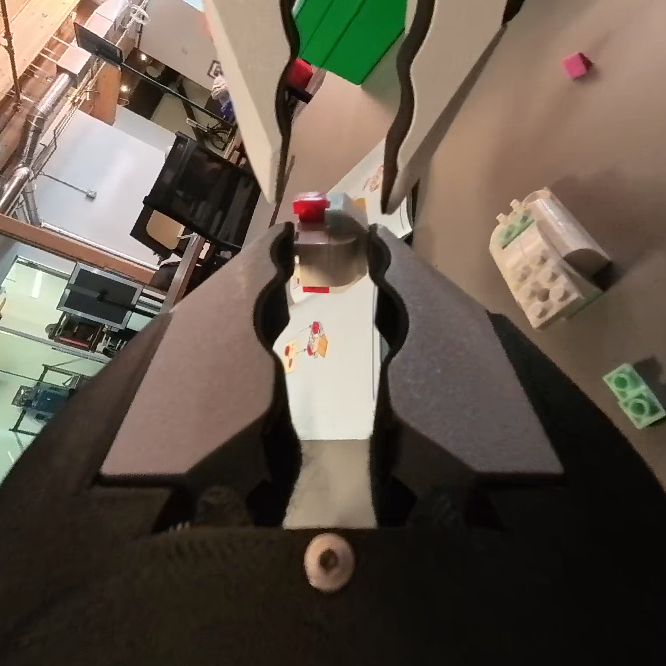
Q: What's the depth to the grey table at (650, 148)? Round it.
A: ~14 cm.
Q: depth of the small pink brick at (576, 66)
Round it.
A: ~17 cm.
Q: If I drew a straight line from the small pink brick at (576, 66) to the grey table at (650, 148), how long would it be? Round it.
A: ~6 cm.
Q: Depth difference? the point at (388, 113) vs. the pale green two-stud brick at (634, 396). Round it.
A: ~24 cm.
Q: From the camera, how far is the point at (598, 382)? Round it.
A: ~14 cm.
